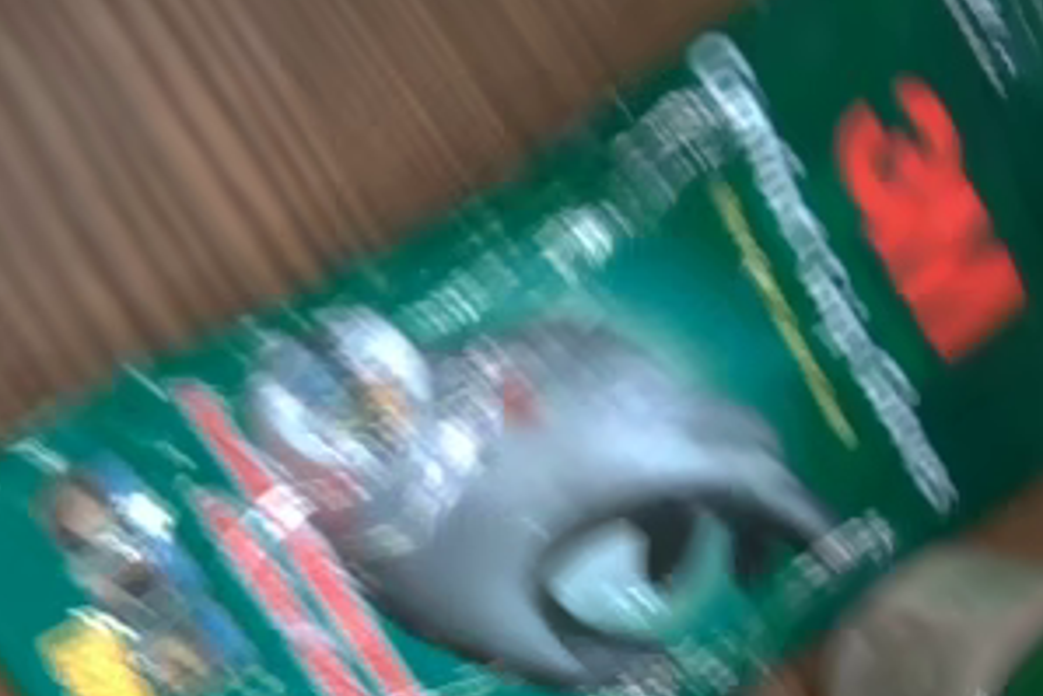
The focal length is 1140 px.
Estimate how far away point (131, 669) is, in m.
0.225
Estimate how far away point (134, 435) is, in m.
0.222
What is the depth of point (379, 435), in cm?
23.2
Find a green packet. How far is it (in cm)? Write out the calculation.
Location: (421, 540)
Opposite edges: (501, 190), (780, 655)
Size in pixels = √((780 − 501)² + (655 − 190)²) = 542 px
Real size ≈ 12.2 cm
Distance = focal length × real size / size in pixels = 1140 × 12.2 / 542 = 25.7 cm
